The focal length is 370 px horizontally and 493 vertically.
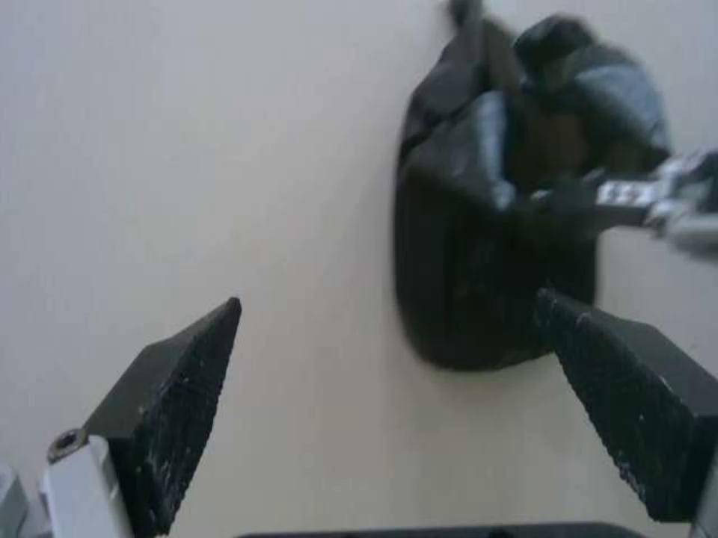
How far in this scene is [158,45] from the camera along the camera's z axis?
0.407m

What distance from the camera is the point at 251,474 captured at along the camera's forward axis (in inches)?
17.42

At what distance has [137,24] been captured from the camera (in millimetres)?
408

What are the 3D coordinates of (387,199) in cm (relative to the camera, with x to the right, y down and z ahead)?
(3.4, -6.4, 42.4)

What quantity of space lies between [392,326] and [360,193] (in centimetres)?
12.9

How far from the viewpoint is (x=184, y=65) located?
1.331ft

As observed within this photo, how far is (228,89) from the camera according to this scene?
407 millimetres

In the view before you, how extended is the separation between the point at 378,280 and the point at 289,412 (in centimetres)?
16.2

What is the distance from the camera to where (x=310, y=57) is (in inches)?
16.33

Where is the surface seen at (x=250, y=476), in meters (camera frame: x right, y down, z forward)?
(-0.132, 0.187, 0.442)

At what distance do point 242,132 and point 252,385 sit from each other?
223mm

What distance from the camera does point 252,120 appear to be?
40.9 centimetres

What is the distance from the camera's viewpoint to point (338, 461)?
1.472 feet

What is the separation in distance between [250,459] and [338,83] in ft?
1.161

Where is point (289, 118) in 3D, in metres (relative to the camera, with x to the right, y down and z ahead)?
(-0.078, -0.132, 0.412)

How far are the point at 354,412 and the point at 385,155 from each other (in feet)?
0.776

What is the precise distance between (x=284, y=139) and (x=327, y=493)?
32.2 cm

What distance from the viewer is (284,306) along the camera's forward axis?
1.417 ft
